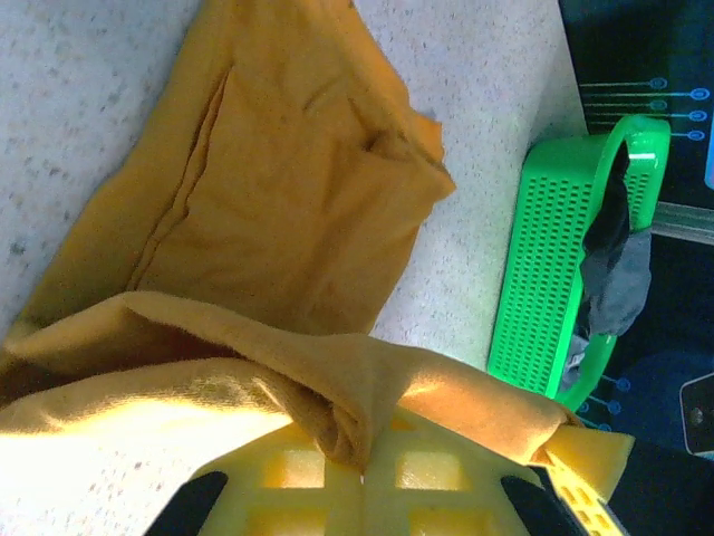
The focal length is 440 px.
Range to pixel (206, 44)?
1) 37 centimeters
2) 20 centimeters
2) 20 centimeters
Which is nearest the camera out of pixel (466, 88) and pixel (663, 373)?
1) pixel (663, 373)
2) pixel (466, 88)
2) pixel (466, 88)
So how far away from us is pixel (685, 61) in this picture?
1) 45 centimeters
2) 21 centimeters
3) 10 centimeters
1) 45 centimeters
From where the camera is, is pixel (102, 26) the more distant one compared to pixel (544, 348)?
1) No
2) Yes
1) No
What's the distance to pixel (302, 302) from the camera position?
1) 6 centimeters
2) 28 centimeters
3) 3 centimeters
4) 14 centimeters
2) 28 centimeters
